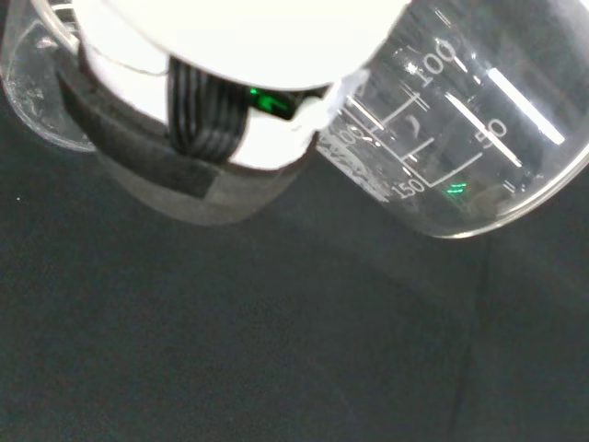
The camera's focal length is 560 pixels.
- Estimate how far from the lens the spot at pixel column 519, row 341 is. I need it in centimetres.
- 38.2 centimetres
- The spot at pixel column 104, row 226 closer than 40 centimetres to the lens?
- yes
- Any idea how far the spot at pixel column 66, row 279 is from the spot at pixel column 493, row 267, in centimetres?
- 26.7 centimetres
